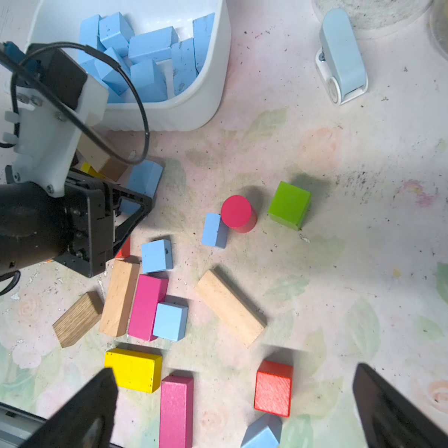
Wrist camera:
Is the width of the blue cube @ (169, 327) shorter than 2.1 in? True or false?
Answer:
True
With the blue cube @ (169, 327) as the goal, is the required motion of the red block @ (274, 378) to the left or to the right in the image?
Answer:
left
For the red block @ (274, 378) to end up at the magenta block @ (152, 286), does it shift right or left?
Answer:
left
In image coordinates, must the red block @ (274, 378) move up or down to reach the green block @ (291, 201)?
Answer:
up
